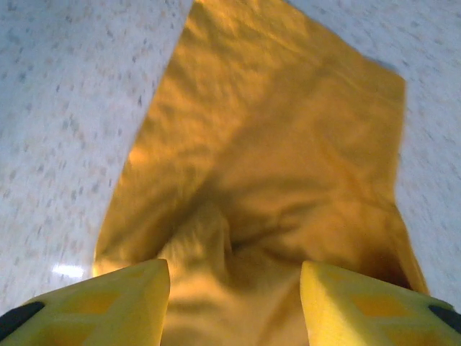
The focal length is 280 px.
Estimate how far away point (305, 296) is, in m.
0.088
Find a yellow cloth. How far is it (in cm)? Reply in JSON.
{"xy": [260, 169], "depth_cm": 18.3}
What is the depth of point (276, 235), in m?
0.192
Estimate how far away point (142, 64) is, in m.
0.157
